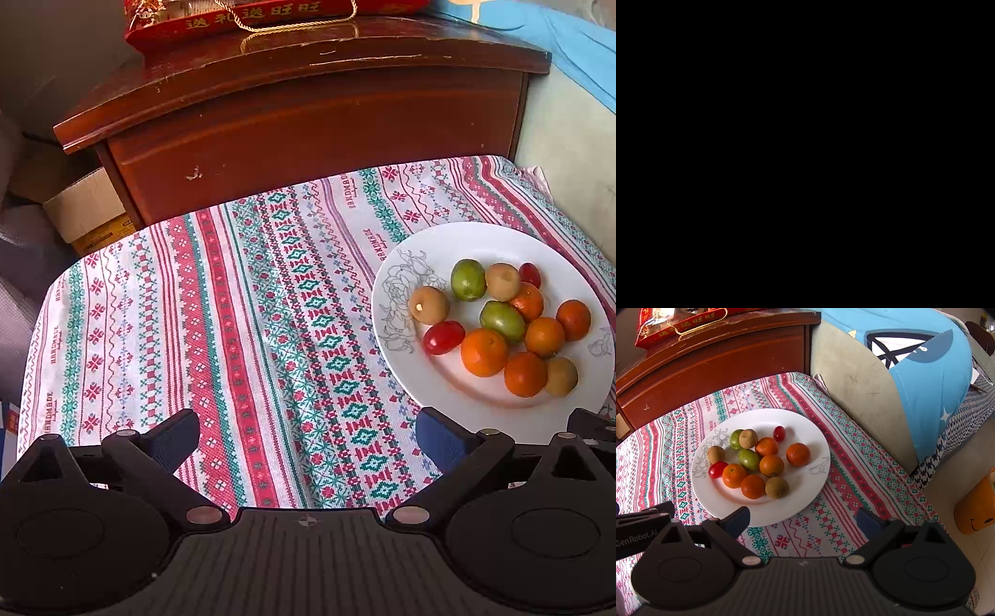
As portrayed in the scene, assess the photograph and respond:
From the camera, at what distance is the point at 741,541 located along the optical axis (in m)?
0.185

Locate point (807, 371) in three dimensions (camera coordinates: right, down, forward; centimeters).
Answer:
(0.7, -23.7, 39.1)

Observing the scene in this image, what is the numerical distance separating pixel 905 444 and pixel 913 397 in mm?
78

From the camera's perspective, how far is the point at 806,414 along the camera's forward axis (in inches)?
12.11

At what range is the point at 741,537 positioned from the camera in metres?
0.188

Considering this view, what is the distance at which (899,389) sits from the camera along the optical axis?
0.202 m

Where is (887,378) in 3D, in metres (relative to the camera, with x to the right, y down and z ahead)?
(0.122, -0.129, 0.212)

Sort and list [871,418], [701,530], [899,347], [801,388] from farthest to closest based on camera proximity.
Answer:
[801,388] > [871,418] > [899,347] > [701,530]

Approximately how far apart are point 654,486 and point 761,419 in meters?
0.228

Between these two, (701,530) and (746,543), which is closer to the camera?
(701,530)

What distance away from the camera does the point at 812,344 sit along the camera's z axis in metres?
0.339

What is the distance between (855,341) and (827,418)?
0.478 feet

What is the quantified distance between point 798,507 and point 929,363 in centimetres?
23.8

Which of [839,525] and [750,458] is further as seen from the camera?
[750,458]

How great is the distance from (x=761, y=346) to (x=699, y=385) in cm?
14.9

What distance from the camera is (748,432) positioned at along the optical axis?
0.220 m

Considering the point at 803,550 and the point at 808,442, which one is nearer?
the point at 803,550

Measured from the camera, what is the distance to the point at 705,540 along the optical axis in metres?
0.077

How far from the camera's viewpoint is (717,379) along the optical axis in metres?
0.294

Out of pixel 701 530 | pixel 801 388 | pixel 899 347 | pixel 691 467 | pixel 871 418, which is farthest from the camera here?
pixel 801 388

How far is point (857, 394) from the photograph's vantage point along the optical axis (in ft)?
0.962

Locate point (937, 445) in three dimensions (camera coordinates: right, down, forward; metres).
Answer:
(0.249, -0.040, 0.257)

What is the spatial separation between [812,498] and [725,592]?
0.170 metres
